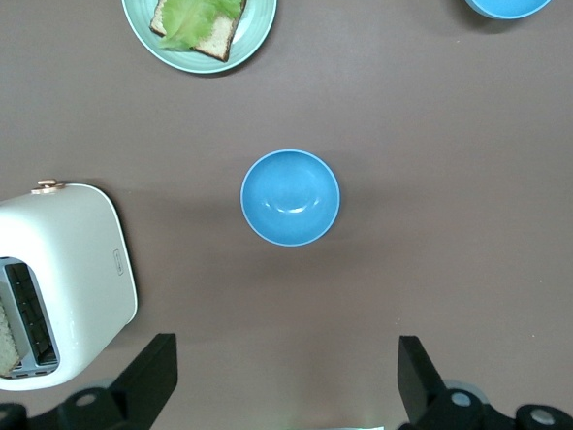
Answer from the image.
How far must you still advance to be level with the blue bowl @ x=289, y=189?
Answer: The forward offset of the blue bowl @ x=289, y=189 from the gripper's fingertips along the gripper's pointing direction is 389 millimetres.
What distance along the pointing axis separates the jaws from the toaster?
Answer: The approach depth from the fingertips to the toaster is about 257 millimetres.
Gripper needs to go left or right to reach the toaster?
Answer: To grasp the toaster, the jaws have to slide left.
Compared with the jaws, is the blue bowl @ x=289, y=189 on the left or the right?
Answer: The blue bowl @ x=289, y=189 is positioned to the gripper's left.
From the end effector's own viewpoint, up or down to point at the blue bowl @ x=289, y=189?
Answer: Seen from the hand camera, aiming at the blue bowl @ x=289, y=189 calls for a shift up.
